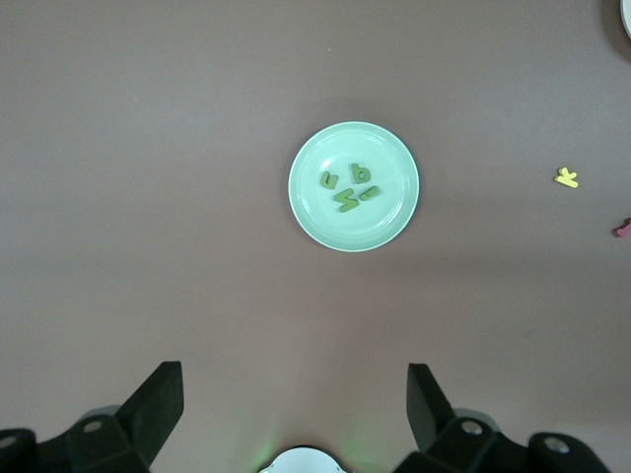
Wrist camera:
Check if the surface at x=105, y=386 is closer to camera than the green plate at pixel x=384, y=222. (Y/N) N
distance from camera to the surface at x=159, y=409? 12.9 centimeters
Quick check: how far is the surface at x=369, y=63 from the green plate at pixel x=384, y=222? 24.2 centimeters
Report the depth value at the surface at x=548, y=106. 56.9 centimeters
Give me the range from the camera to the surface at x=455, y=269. 63.4 centimeters
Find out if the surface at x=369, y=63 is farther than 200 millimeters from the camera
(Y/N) Y
